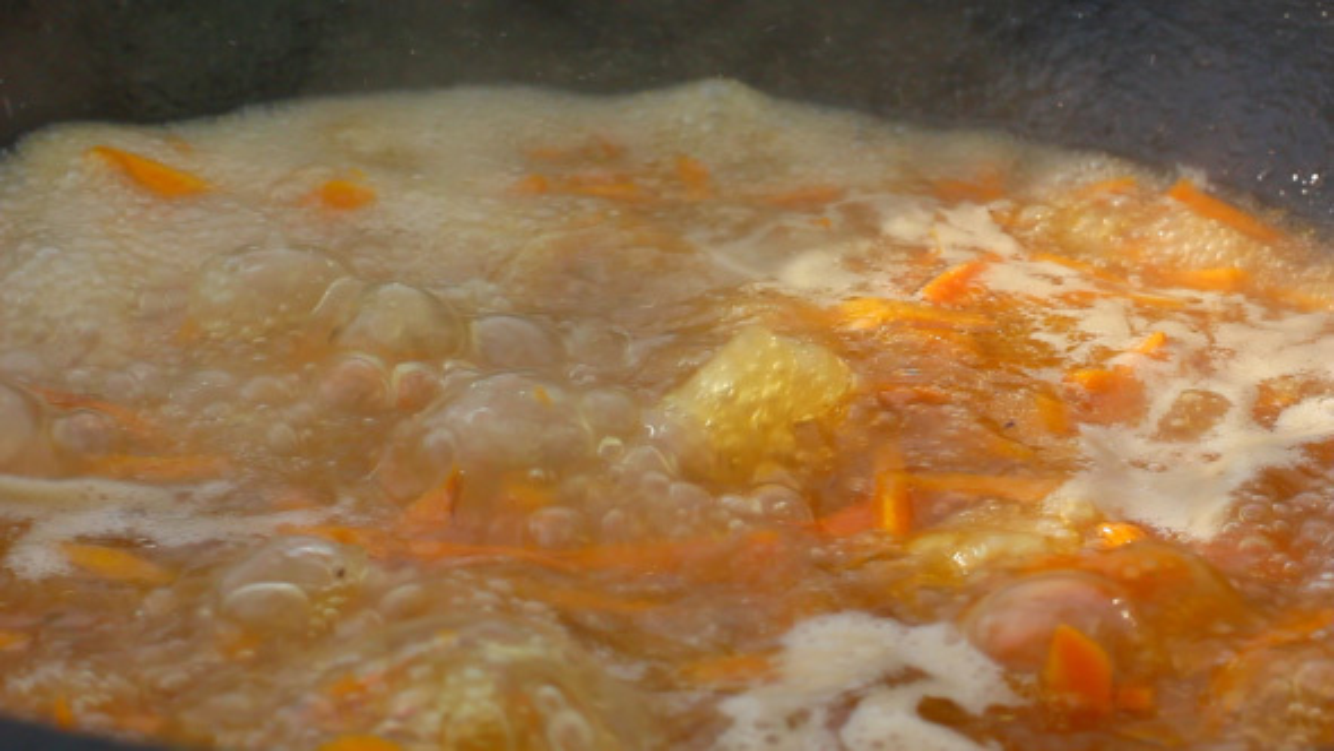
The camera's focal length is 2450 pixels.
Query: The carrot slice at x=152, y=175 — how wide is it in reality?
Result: 9 mm
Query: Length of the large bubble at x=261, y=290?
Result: 43 mm
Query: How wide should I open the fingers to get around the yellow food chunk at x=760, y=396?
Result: 40 mm
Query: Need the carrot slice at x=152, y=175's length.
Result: 36 mm
